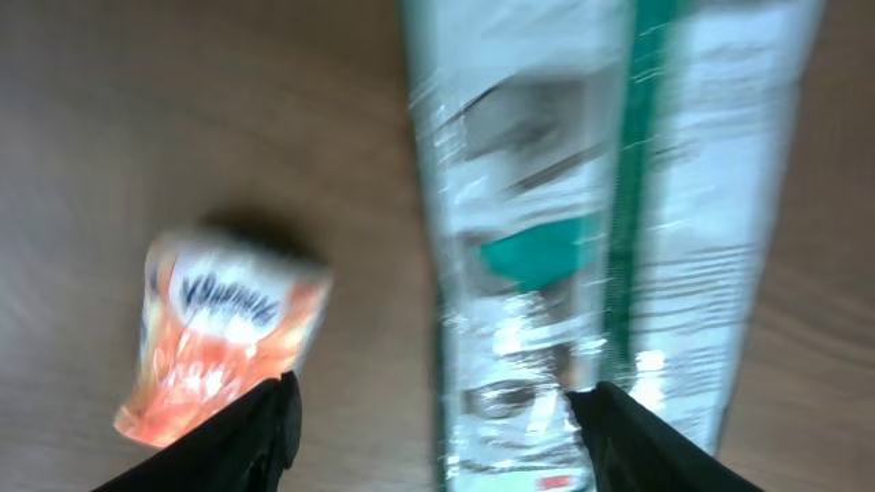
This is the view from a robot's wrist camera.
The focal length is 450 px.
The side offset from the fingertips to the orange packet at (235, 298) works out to 0.064 metres to the left.
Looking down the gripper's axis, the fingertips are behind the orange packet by 0.050 metres.
